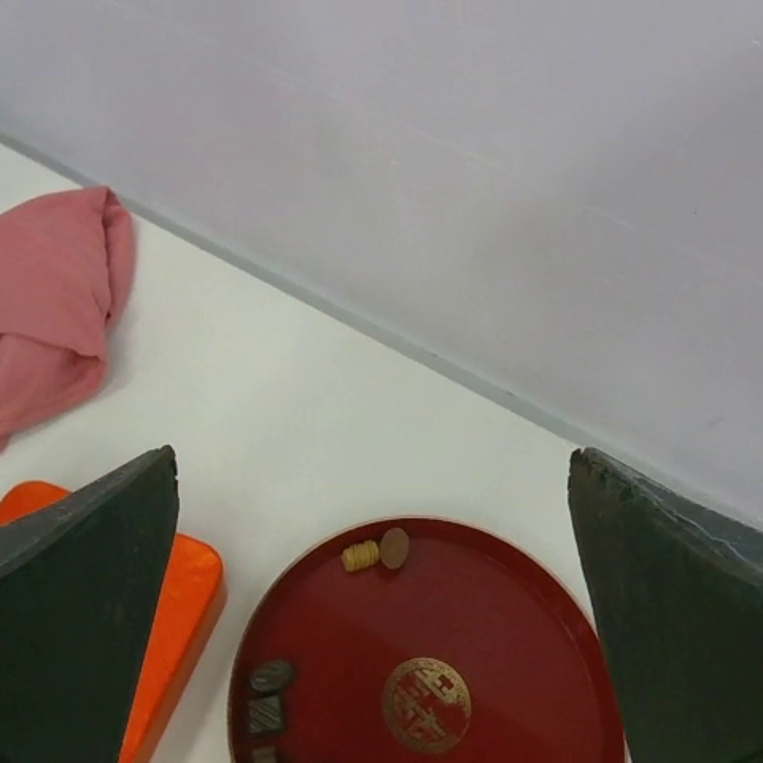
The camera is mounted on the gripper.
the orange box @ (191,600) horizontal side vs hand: left
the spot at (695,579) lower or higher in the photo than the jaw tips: lower
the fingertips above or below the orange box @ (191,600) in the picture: above
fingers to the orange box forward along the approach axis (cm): 11.2
